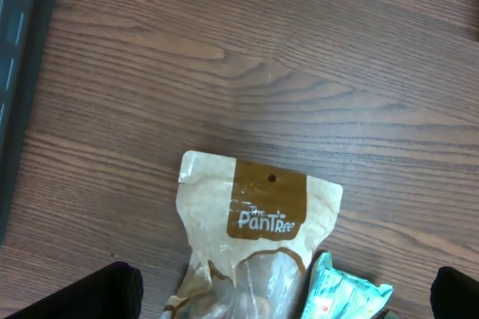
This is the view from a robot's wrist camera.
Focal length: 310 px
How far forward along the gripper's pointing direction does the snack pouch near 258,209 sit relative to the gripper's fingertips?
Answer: 0.142 m
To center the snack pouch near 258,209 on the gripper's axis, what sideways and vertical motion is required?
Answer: left by 0.020 m / down by 0.066 m
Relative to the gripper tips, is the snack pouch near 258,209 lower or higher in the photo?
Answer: higher
